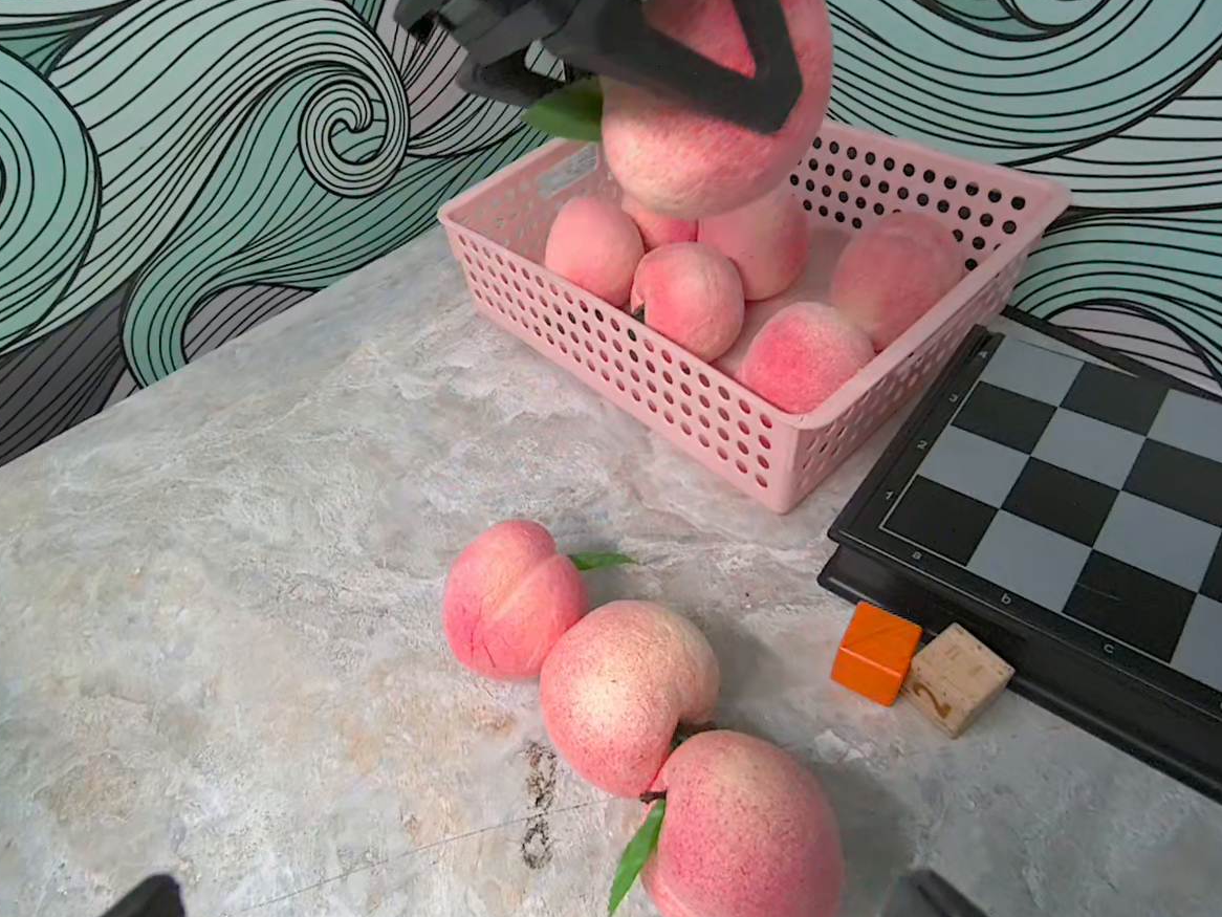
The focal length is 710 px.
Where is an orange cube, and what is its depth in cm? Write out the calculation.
Pixel: (871, 666)
Edge pixels: (858, 693), (892, 615)
Apparent span = √((892 − 858)² + (693 − 615)²) = 85 px
Real span ≈ 3.8 cm
Depth = focal length × real span ÷ apparent span = 710 × 3.8 ÷ 85 = 31.7 cm
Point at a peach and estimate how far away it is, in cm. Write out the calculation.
Pixel: (633, 670)
Edge pixels: (564, 758), (685, 619)
Apparent span = √((685 − 564)² + (758 − 619)²) = 184 px
Real span ≈ 7.7 cm
Depth = focal length × real span ÷ apparent span = 710 × 7.7 ÷ 184 = 29.7 cm
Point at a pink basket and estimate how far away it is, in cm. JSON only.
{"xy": [772, 452], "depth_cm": 37.9}
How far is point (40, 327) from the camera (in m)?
0.598
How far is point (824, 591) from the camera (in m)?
0.381
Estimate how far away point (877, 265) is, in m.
0.442
